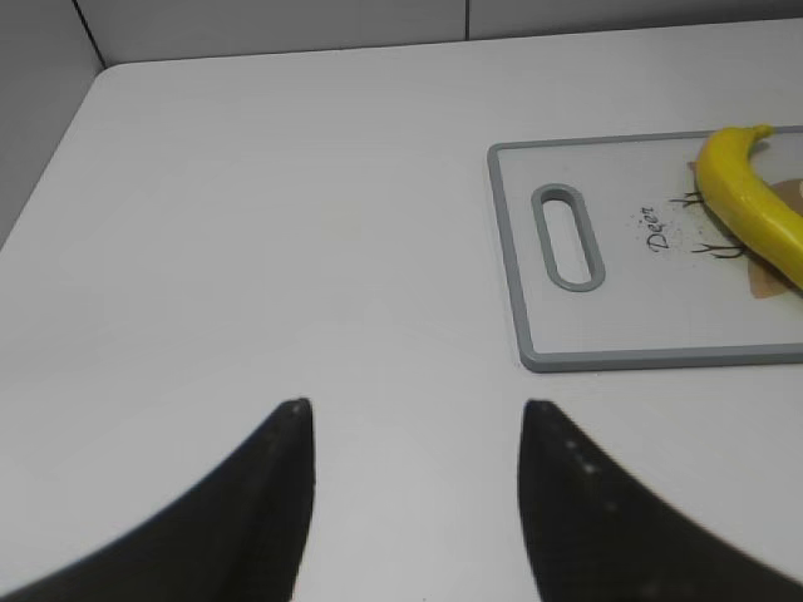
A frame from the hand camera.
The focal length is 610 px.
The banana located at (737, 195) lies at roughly 16.9 inches from the camera.
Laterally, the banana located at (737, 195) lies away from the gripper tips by 8.9 inches right.
